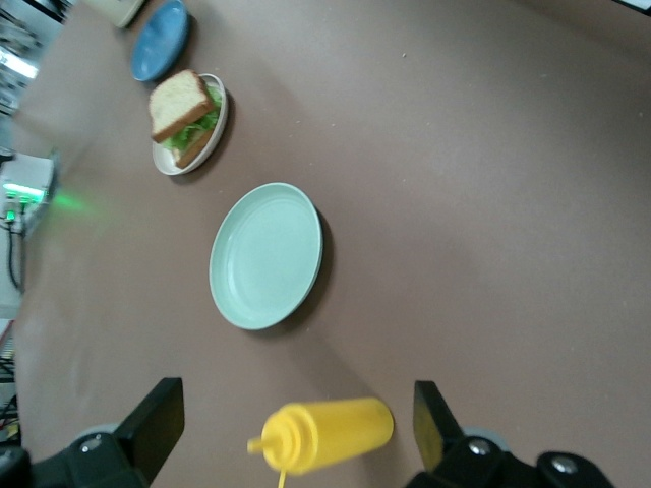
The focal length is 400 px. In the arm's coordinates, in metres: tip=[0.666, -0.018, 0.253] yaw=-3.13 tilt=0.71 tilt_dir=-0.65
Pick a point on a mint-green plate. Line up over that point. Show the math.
Mint-green plate: at (268, 248)
Going straight down, the gripper lands at: (467, 374)
Offset right in the picture ~ -0.251 m
Offset up in the picture ~ 0.166 m
Picture right, in the arm's axes = (cos(yaw), sin(yaw)) = (cos(-3.13), sin(-3.13)) = (-1.000, -0.012)
Picture up, in the arm's axes = (-sin(yaw), cos(yaw)) = (0.012, -1.000)
Move = offset right * picture right + offset up * picture up = -0.251 * (-1.000, -0.012) + 0.166 * (0.012, -1.000) = (0.253, -0.163) m
Target = tip + move = (0.666, -0.018) + (0.253, -0.163) = (0.919, -0.181) m
Distance to move = sqrt(0.253**2 + (-0.163)**2) = 0.301 m
Lined up to begin with (within 0.02 m)? 0.301 >= 0.02, so no
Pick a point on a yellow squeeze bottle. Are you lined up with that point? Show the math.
Yellow squeeze bottle: at (306, 437)
Going straight down, the gripper lands at: (467, 374)
Offset right in the picture ~ -0.082 m
Offset up in the picture ~ -0.041 m
Picture right, in the arm's axes = (cos(yaw), sin(yaw)) = (cos(-3.13), sin(-3.13)) = (-1.000, -0.012)
Picture up, in the arm's axes = (-sin(yaw), cos(yaw)) = (0.012, -1.000)
Move = offset right * picture right + offset up * picture up = -0.082 * (-1.000, -0.012) + (-0.041) * (0.012, -1.000) = (0.082, 0.042) m
Target = tip + move = (0.666, -0.018) + (0.082, 0.042) = (0.748, 0.024) m
Distance to move = sqrt(0.082**2 + 0.042**2) = 0.092 m
Lined up (within 0.02 m)? 0.092 >= 0.02, so no
